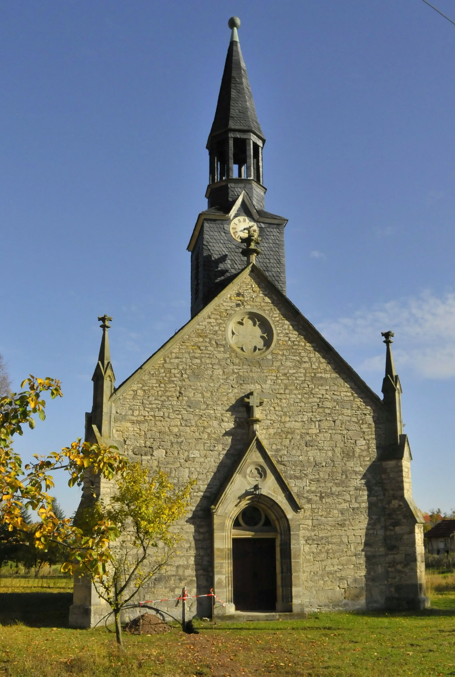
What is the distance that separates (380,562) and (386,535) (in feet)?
2.35

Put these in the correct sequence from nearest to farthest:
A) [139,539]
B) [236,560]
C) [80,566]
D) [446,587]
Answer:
[80,566] < [139,539] < [236,560] < [446,587]

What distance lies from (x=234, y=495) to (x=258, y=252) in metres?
7.25

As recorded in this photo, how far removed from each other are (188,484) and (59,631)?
424cm

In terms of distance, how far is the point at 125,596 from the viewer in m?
16.2

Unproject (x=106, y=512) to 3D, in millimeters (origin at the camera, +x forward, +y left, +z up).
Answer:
(12914, 2323, -3344)

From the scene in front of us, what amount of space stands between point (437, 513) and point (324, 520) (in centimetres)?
5995

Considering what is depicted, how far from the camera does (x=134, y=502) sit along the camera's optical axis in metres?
12.9

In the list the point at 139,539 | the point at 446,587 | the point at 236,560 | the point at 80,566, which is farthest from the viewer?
the point at 446,587

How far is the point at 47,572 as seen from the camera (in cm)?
2873

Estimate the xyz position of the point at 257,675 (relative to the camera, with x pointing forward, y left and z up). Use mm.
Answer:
(10438, -465, -5254)

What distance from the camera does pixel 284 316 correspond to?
762 inches

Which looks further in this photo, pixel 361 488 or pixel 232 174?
pixel 232 174

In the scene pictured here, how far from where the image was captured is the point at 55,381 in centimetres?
905

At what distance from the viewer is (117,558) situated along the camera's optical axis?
1611 cm

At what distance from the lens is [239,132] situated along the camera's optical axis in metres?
24.2

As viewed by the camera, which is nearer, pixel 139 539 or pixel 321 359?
pixel 139 539

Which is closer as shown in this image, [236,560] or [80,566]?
[80,566]

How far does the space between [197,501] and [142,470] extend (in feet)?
9.38

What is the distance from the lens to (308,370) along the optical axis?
18.9m

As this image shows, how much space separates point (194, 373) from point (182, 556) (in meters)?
4.70

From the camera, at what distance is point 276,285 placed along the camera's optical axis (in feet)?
68.0

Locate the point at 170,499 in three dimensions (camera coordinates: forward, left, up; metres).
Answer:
(13.80, 1.17, -3.32)
